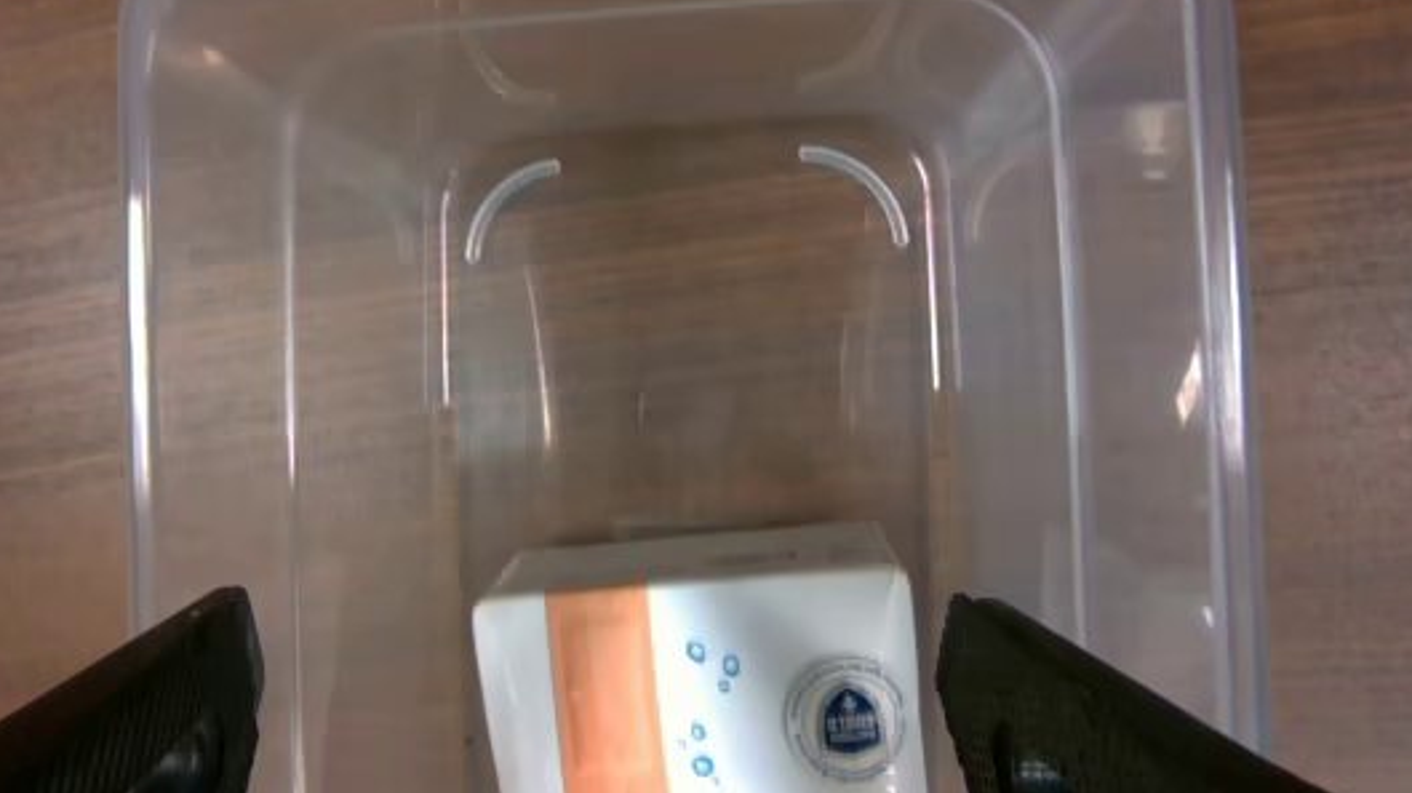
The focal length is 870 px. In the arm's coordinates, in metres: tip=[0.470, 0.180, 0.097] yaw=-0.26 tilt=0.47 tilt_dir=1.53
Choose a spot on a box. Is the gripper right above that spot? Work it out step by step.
Box: at (697, 660)
Going straight down, the gripper lands at: (673, 480)
Error right in the picture ≈ 0.007 m
Error up in the picture ≈ -0.024 m
Picture right, in the arm's axes = (cos(yaw), sin(yaw)) = (cos(-0.26), sin(-0.26)) = (0.966, -0.257)
Picture up, in the arm's axes = (-sin(yaw), cos(yaw)) = (0.257, 0.966)
Move = error right × picture right + error up × picture up = 0.007 × (0.966, -0.257) + (-0.024) × (0.257, 0.966) = (0.001, -0.025) m
New position = tip + move = (0.470, 0.180) + (0.001, -0.025) = (0.471, 0.155) m
Length of the move = √(0.001² + (-0.025)²) = 0.025 m
Lined up (within 0.02 m)? 0.025 ≥ 0.02, so no
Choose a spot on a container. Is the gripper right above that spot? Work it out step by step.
Container: at (687, 153)
Going straight down, the gripper lands at: (673, 480)
Error right in the picture ≈ 0.002 m
Error up in the picture ≈ 0.076 m
Picture right, in the arm's axes = (cos(yaw), sin(yaw)) = (cos(-0.26), sin(-0.26)) = (0.966, -0.257)
Picture up, in the arm's axes = (-sin(yaw), cos(yaw)) = (0.257, 0.966)
Move = error right × picture right + error up × picture up = 0.002 × (0.966, -0.257) + 0.076 × (0.257, 0.966) = (0.021, 0.073) m
New position = tip + move = (0.470, 0.180) + (0.021, 0.073) = (0.491, 0.253) m
Length of the move = √(0.021² + 0.073²) = 0.076 m
Lined up (within 0.02 m)? 0.076 ≥ 0.02, so no
